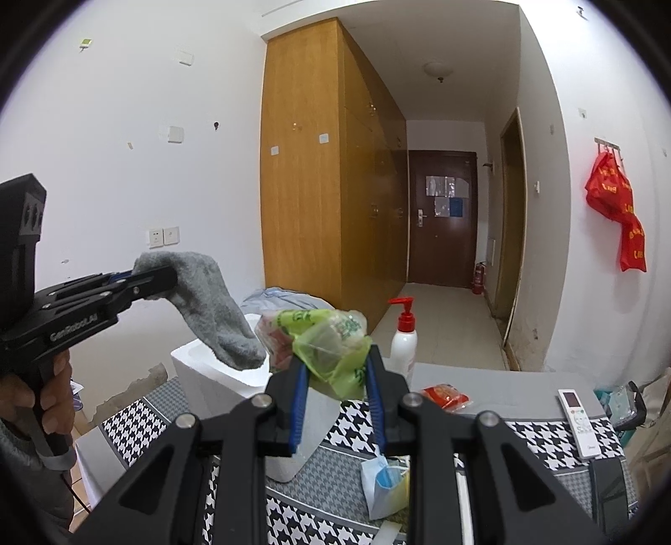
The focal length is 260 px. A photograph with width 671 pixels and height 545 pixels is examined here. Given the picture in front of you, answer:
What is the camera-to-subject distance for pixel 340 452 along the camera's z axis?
12.71 inches

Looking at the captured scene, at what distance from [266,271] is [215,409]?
1.563m

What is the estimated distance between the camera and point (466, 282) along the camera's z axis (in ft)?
11.554

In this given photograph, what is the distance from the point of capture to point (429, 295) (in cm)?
329.8

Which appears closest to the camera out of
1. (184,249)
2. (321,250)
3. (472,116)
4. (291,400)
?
(291,400)

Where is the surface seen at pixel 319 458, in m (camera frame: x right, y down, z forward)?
(-0.024, 0.250, 0.312)

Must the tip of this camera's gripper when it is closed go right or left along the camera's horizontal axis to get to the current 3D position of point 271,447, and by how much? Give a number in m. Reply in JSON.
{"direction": "left", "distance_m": 0.020}

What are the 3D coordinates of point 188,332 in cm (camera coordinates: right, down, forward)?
(-79.7, 25.3, 121.1)

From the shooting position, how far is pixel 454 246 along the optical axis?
347.5 cm

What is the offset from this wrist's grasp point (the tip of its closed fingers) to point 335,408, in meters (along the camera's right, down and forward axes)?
(-0.002, 0.159, 0.247)

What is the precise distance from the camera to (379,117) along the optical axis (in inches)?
78.58

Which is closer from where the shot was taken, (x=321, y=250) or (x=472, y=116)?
(x=321, y=250)

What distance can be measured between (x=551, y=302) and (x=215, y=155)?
2.061 meters

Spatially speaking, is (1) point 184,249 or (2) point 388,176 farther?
(2) point 388,176

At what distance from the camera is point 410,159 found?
11.151 ft

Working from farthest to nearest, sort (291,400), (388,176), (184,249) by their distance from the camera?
1. (388,176)
2. (184,249)
3. (291,400)

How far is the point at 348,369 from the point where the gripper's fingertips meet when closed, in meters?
0.027

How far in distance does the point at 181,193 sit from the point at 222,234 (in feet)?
1.198

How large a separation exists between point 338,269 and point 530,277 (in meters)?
1.358

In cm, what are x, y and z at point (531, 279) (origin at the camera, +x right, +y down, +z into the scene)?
(137.2, -4.3, 142.7)

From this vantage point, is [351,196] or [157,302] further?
[351,196]

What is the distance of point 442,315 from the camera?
266.7 cm

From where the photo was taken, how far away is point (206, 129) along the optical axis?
1109 millimetres

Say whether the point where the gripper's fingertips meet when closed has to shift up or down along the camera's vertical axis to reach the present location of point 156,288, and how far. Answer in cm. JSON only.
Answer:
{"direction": "up", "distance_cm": 3.4}

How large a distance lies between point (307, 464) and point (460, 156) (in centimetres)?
395.8

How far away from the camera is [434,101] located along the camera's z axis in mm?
2457

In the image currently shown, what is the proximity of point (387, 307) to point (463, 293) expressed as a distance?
131.7 cm
